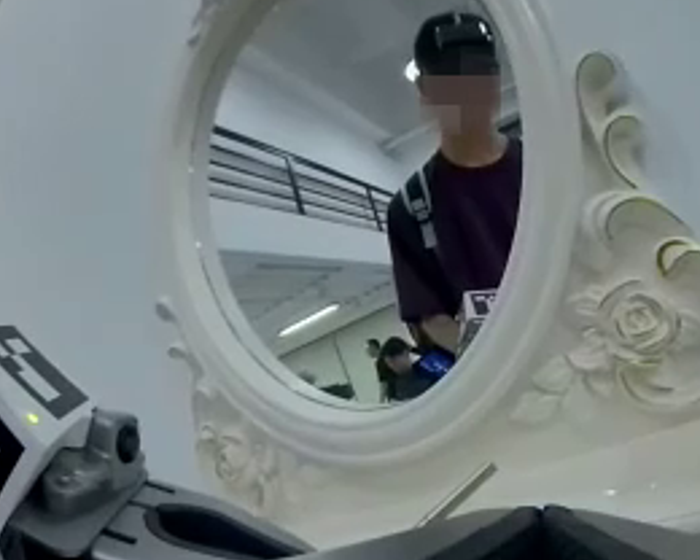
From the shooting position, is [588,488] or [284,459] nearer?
[588,488]

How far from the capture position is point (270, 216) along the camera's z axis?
4.244 metres

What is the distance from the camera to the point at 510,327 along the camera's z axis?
0.315m

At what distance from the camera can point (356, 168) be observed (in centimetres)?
494.3

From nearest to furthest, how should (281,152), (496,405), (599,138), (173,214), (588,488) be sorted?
(588,488)
(599,138)
(496,405)
(173,214)
(281,152)

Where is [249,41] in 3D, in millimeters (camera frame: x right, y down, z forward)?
(-169, -343, 607)

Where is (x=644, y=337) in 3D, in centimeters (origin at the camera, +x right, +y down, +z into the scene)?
(21.1, 4.2, 24.2)

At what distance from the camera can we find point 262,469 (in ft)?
1.669

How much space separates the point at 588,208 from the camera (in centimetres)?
28.2

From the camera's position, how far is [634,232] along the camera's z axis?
26.5cm

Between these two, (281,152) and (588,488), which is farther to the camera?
(281,152)

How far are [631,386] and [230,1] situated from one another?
0.692 metres

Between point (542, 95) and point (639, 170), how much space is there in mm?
106

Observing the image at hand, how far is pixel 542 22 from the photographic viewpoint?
30.3 cm

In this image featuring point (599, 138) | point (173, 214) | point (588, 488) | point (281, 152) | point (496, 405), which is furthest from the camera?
point (281, 152)

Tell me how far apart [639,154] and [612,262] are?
3.84 inches

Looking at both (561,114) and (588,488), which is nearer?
(588,488)

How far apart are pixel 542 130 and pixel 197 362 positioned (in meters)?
0.487

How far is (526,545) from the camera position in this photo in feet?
0.276

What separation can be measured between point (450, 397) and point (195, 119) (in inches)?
21.06

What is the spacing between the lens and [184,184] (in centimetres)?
62.2

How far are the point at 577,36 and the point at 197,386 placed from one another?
58.7cm

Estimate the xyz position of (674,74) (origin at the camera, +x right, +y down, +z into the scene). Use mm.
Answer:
(269, -201, 268)
